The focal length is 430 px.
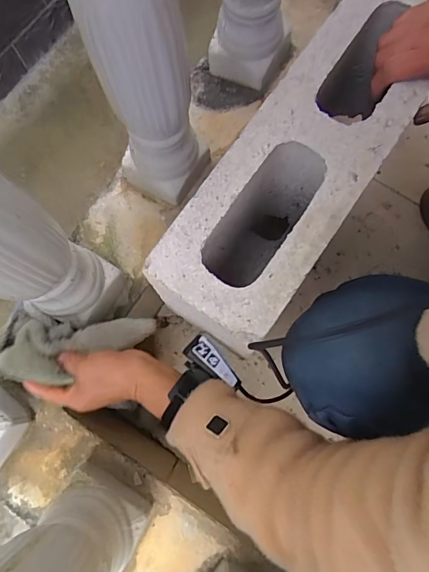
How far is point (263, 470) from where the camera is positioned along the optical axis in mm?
374

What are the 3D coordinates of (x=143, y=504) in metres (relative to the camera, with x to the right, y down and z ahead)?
(-0.083, 0.256, 0.500)

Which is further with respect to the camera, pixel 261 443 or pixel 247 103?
pixel 247 103

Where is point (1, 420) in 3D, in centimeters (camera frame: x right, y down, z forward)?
(-25.0, 15.8, 49.6)

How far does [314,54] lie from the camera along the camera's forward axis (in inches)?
16.02

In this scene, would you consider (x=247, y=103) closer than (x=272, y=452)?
No

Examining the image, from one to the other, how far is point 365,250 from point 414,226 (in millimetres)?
92

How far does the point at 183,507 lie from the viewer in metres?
0.532

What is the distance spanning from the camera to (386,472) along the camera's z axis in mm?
273

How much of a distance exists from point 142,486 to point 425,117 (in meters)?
0.520

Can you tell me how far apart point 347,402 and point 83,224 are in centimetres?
45.0

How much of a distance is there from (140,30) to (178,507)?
0.515 metres

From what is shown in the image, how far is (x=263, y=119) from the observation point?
39.5 cm

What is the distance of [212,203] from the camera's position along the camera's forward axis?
378mm

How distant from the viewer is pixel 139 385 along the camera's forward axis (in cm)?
43.9

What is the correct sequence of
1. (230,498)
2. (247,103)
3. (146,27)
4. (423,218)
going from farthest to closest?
(423,218)
(247,103)
(230,498)
(146,27)

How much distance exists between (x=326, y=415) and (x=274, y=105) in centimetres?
28.3

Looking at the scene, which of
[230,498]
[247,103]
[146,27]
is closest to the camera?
[146,27]

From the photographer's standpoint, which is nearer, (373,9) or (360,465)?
(360,465)

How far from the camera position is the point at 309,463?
0.367 meters

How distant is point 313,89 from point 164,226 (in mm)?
286

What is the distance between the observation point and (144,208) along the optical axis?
0.625m

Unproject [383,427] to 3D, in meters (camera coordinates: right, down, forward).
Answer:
(0.137, 0.114, 0.351)
